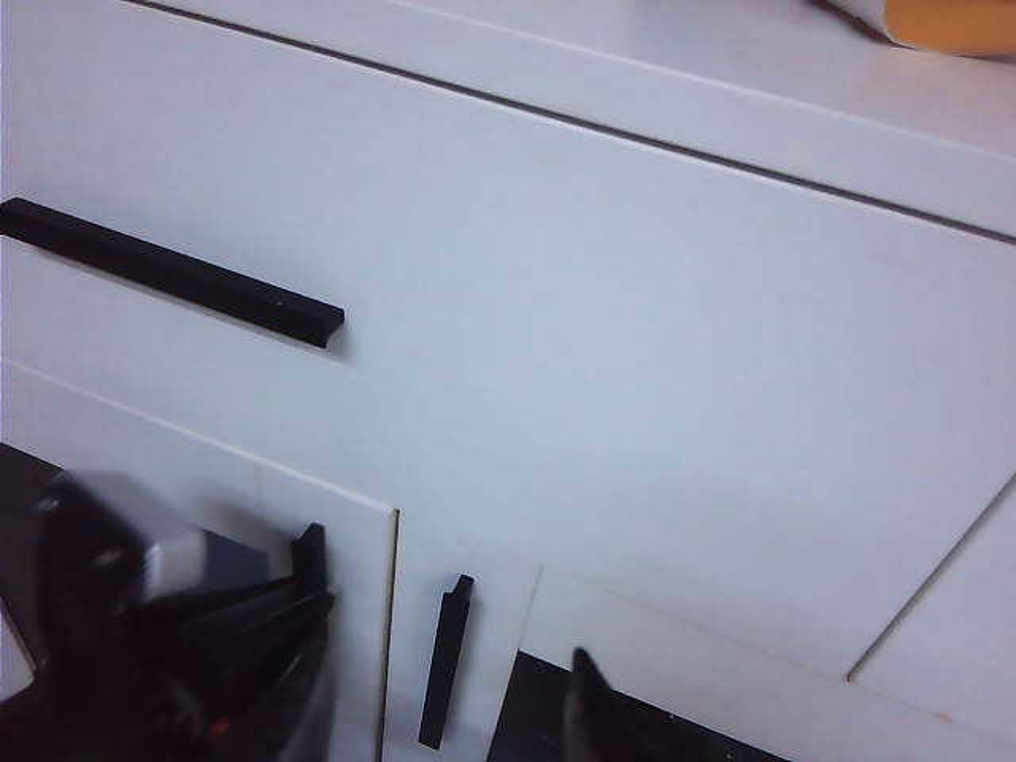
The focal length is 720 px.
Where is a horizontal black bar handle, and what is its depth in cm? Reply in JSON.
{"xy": [167, 270], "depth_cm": 27.0}
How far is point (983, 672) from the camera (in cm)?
26.7
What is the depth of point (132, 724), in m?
0.27
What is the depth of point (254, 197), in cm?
25.1
